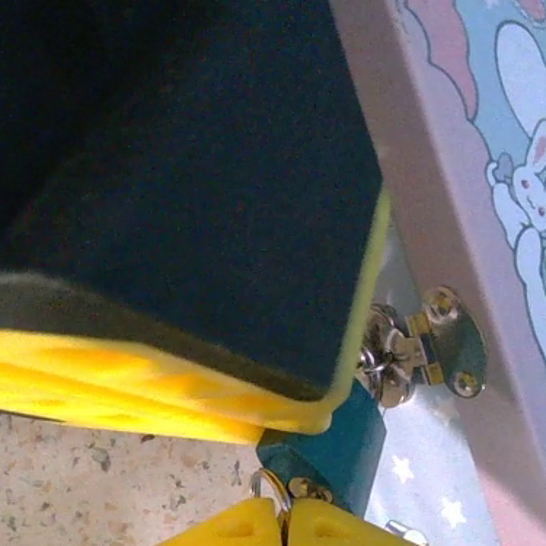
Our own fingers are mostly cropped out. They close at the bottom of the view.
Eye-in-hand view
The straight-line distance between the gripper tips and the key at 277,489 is 0.3 inches.
